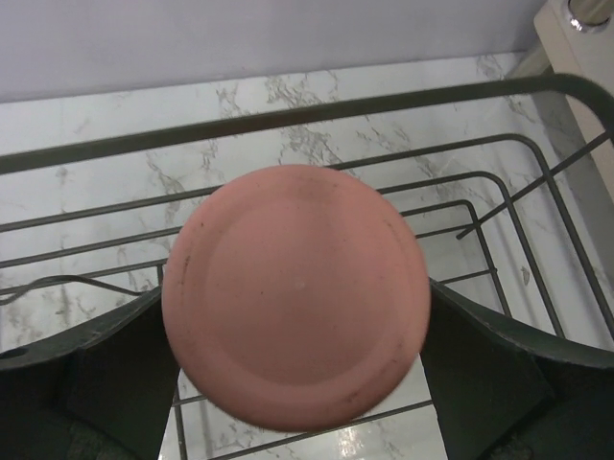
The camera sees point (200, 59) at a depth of 257 millimetres.
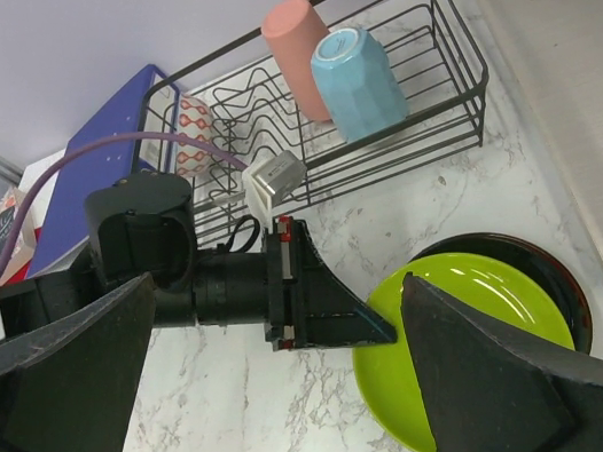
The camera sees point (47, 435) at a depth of 80 millimetres.
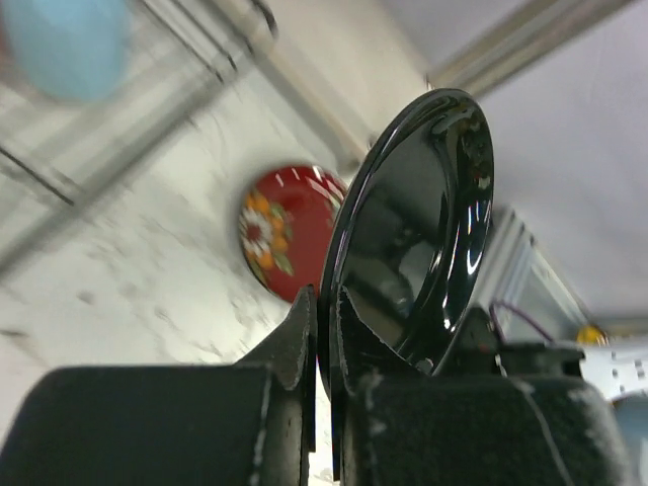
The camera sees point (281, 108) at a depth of 465 millimetres.
